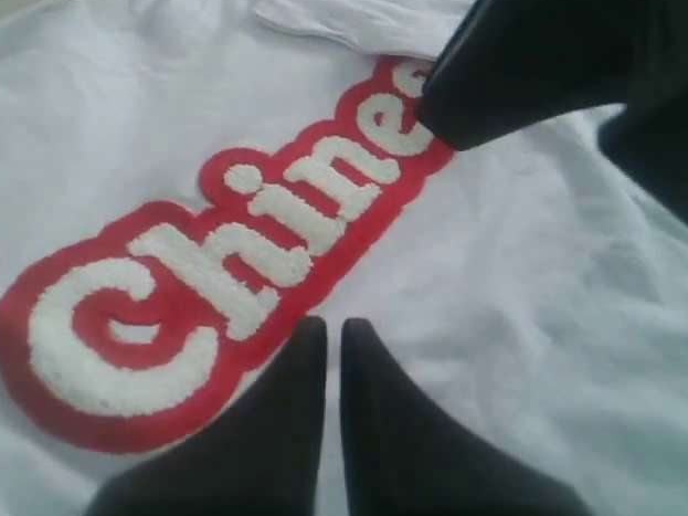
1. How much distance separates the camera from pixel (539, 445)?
about 21 centimetres
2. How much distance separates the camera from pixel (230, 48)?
about 29 centimetres
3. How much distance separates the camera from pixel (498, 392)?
about 22 centimetres
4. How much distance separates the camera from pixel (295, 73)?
about 29 centimetres
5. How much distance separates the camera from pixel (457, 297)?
about 24 centimetres
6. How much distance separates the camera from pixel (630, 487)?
about 21 centimetres
